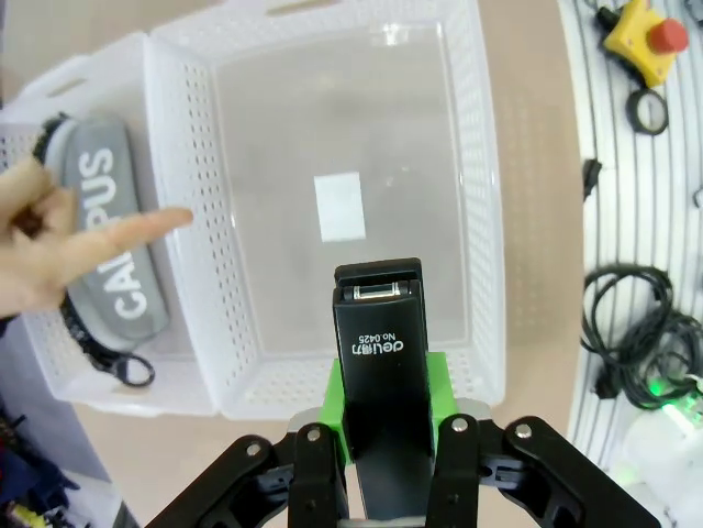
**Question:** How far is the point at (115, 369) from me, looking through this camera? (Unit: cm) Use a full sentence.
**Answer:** From the lens, the point at (115, 369) is about 29.3 centimeters away.

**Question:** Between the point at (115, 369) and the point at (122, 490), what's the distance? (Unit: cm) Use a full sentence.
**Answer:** The Euclidean distance from the point at (115, 369) to the point at (122, 490) measures 31.7 centimeters.

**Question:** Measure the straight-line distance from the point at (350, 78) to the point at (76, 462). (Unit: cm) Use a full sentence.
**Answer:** The actual distance between the point at (350, 78) and the point at (76, 462) is close to 273.6 centimeters.

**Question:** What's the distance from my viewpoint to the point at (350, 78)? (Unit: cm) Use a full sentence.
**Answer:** The distance between the lens and the point at (350, 78) is 27.9 centimeters.

